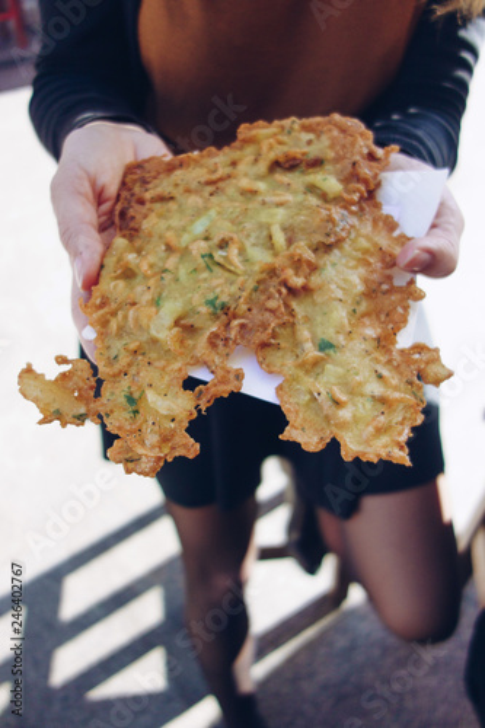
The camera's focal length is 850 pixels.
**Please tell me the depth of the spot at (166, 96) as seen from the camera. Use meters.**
The camera is 0.619 m from the spot at (166, 96).

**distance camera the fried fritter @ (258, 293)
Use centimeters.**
About 50.7 cm.

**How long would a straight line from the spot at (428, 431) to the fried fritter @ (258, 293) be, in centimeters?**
Around 17.8 cm.

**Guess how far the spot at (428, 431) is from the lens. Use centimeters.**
About 60.0 cm from the camera.

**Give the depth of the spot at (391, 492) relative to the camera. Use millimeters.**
Depth: 605 mm.

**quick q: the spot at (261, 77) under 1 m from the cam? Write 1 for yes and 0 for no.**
1

